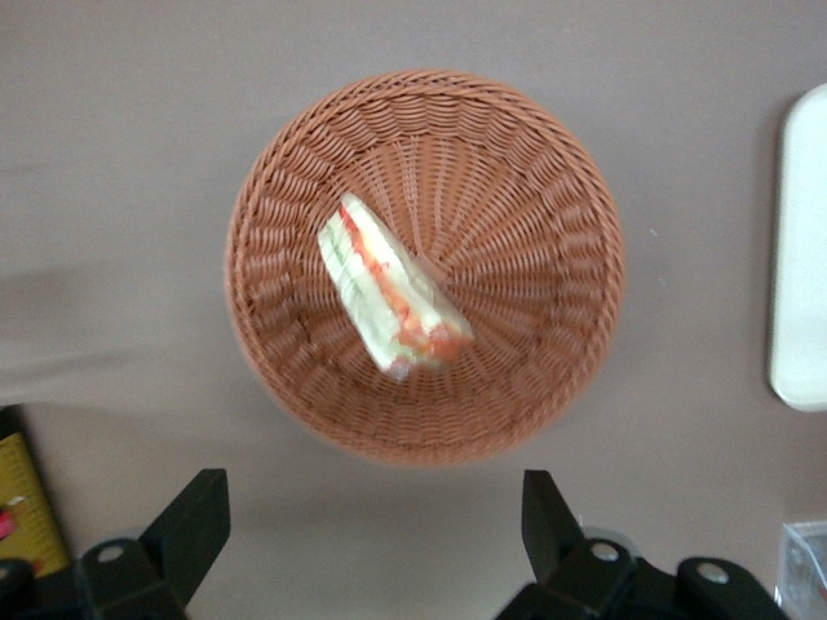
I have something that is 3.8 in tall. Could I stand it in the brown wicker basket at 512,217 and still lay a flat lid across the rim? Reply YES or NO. NO.
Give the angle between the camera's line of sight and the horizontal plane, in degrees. 77°.
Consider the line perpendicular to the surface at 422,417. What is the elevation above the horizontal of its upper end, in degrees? 31°.
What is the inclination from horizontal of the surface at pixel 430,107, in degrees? 59°.
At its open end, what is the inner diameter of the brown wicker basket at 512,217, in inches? 10.8 in.
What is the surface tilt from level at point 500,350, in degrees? 6°.
